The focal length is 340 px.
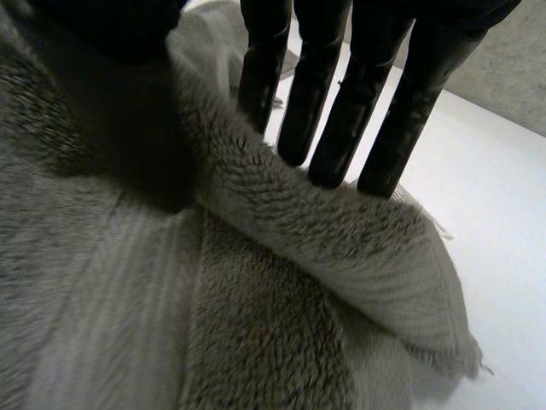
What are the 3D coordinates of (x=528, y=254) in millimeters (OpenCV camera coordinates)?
(233, 47, 300)

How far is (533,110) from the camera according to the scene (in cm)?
54.2

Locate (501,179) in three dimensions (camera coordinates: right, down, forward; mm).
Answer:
(276, -27, 398)

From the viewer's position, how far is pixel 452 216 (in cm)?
32.5

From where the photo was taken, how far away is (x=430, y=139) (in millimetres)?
451

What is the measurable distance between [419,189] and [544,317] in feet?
0.497

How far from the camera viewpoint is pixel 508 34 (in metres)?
0.533

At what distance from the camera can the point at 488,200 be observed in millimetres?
357

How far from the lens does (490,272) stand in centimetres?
27.6

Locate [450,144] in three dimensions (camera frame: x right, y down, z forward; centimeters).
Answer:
(24.2, -7.7, 44.9)

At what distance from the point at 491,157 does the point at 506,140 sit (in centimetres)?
7.8

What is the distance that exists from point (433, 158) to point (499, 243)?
14.3 cm

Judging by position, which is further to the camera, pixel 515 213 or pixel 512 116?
pixel 512 116

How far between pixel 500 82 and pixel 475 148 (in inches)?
7.81

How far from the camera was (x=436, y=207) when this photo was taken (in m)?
0.332

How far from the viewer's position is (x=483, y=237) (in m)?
0.307

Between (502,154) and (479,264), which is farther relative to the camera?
(502,154)

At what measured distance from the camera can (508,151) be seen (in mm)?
464

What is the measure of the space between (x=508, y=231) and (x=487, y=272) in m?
0.073

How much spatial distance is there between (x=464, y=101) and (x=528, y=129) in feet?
0.350
